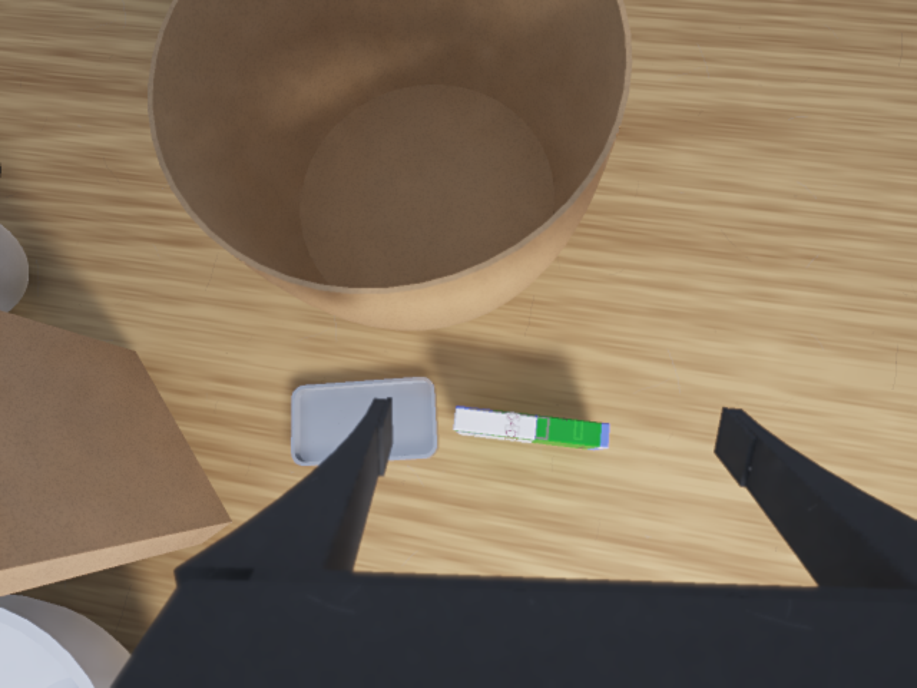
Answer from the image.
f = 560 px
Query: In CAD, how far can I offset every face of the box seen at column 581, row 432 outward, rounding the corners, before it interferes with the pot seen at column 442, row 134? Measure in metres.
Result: 0.038
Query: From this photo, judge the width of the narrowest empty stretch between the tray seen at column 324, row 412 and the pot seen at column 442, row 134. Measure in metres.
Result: 0.026
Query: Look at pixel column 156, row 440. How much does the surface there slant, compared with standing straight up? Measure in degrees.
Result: 0
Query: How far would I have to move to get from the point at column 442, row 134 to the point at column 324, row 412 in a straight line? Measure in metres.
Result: 0.180
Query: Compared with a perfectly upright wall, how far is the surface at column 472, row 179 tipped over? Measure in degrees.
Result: 90
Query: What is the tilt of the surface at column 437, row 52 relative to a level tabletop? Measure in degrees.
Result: 74
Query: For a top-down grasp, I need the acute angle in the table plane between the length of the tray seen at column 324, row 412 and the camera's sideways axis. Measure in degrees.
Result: 3
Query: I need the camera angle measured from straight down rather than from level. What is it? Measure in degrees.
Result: 13
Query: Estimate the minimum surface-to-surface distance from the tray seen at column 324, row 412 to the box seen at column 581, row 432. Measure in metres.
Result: 0.012
